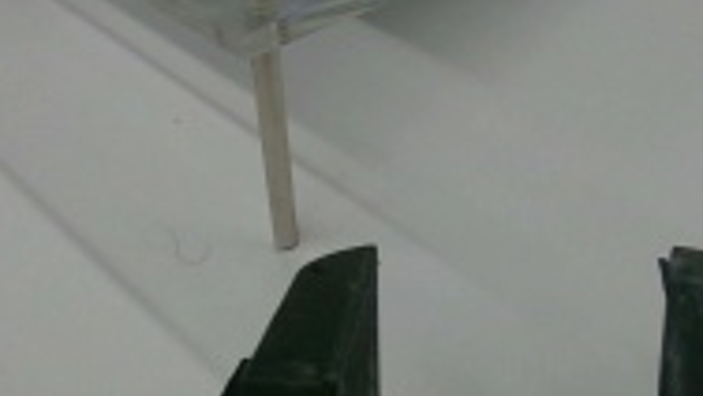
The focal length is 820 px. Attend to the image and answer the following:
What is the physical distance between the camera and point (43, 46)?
293 millimetres

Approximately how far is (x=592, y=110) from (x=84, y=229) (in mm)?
141

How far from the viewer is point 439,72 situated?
24.6 centimetres

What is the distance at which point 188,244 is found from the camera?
0.21m

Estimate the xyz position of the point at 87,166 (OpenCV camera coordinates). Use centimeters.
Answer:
(-7.4, -0.8, 24.3)

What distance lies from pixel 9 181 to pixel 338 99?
0.314ft

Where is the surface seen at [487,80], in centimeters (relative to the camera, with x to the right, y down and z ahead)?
(4.1, -3.5, 24.1)

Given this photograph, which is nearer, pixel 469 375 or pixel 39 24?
pixel 469 375

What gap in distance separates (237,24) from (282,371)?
0.10 metres

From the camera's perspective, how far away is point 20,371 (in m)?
0.19

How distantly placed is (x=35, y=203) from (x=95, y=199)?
0.056ft

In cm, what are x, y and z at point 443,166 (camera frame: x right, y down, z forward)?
(2.5, -0.8, 21.8)

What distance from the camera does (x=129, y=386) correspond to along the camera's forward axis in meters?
0.18

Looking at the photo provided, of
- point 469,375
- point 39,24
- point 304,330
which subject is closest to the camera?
point 304,330

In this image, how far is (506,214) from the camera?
0.20 metres

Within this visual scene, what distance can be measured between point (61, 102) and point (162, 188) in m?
0.06

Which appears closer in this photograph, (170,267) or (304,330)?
(304,330)

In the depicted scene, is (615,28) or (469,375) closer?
(469,375)

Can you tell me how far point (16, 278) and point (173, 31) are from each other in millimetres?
107

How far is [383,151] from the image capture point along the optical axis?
22.7 centimetres

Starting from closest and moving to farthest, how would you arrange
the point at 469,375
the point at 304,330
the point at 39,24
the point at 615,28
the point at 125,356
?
1. the point at 304,330
2. the point at 469,375
3. the point at 125,356
4. the point at 615,28
5. the point at 39,24

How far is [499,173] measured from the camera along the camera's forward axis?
0.21m

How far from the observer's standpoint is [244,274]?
203mm
